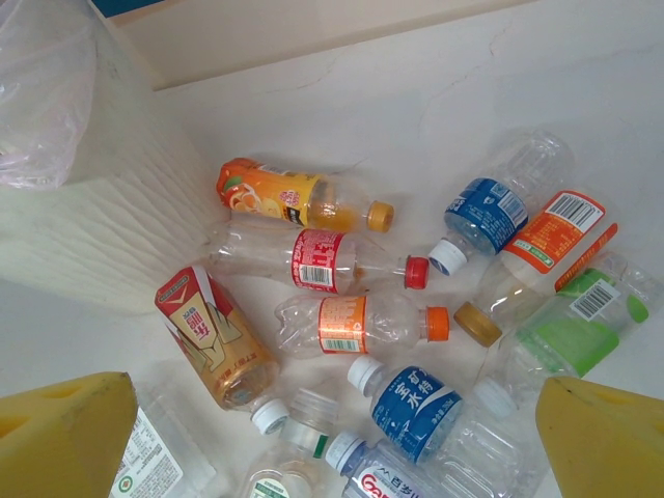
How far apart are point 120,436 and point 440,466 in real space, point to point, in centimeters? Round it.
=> ~30 cm
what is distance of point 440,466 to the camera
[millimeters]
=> ~321 mm
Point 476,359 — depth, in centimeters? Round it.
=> ~37 cm
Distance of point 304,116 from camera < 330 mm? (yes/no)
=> no
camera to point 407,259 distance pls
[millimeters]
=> ~386 mm
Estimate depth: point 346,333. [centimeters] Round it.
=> ~35 cm
